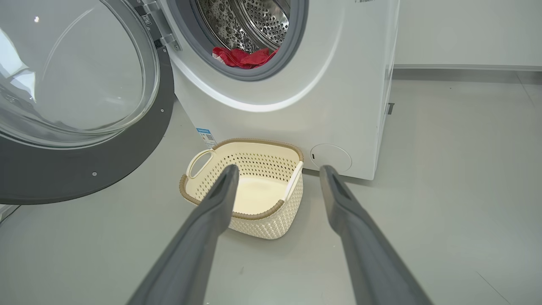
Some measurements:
which nearer the surface at (x=64, y=224) or the surface at (x=239, y=275):
The surface at (x=239, y=275)
the surface at (x=239, y=275) to the surface at (x=452, y=127) straight line:
67 centimetres
depth of the surface at (x=452, y=127):
57 centimetres
Euclidean distance the surface at (x=68, y=262) to the surface at (x=462, y=65):
132 centimetres
the surface at (x=499, y=219) → the surface at (x=64, y=224) length:
114 centimetres
the surface at (x=489, y=295) compared to the surface at (x=499, y=219), nearer:
The surface at (x=489, y=295)
farther from lens, the surface at (x=462, y=65) or the surface at (x=68, y=262):
The surface at (x=462, y=65)
